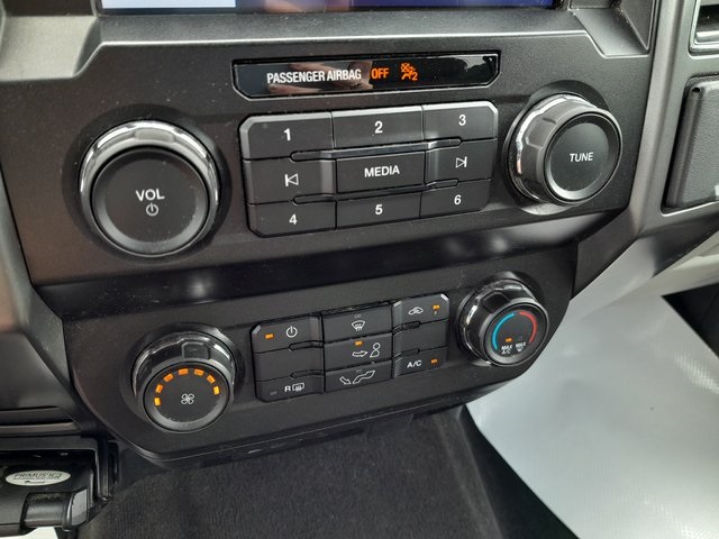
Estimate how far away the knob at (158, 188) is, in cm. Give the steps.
Edge pixels: (79, 188), (219, 188)
Physical size ~ 4.9 cm
Size in the image = 219 - 79 = 140 px
Focal length ~ 560 px
Depth = focal length * physical size / size in the image = 560 * 4.9 / 140 = 19.6 cm
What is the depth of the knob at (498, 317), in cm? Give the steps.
Edge pixels: (458, 322), (549, 322)
Physical size ~ 5.0 cm
Size in the image = 549 - 458 = 91 px
Depth = focal length * physical size / size in the image = 560 * 5.0 / 91 = 30.8 cm
